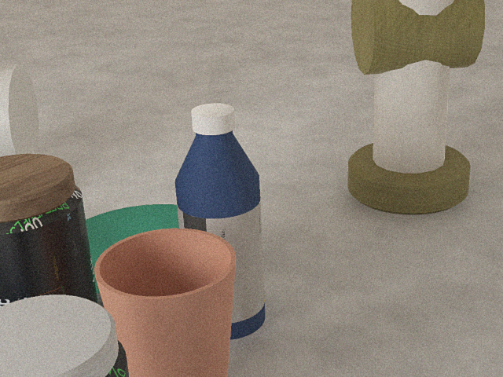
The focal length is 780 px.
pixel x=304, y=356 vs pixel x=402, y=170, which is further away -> Pixel x=402, y=170 sits farther back.
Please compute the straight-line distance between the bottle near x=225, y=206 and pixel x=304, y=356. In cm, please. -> roughly 12.5 centimetres
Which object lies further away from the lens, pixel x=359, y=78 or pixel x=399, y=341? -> Pixel x=359, y=78 is the farther one.
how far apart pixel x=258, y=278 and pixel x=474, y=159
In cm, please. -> My estimate is 40.1 centimetres.
